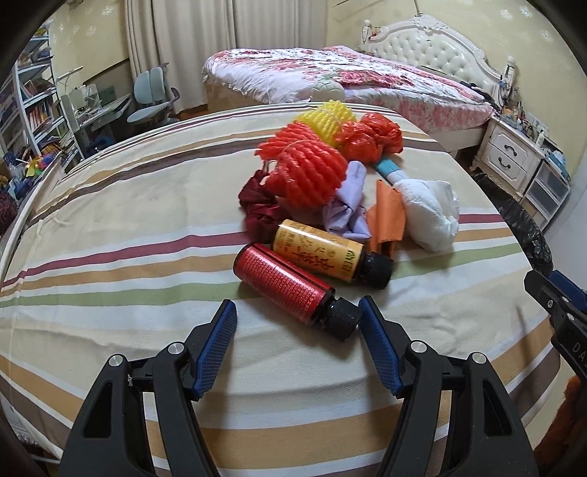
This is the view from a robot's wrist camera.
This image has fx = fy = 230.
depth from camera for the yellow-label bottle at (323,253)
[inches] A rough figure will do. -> 5 inches
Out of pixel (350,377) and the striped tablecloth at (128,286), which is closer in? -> Pixel (350,377)
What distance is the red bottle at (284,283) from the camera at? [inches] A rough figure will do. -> 4 inches
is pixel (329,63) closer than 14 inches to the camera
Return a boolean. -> False
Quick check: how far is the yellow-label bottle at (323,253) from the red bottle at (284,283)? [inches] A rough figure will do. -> 1 inch
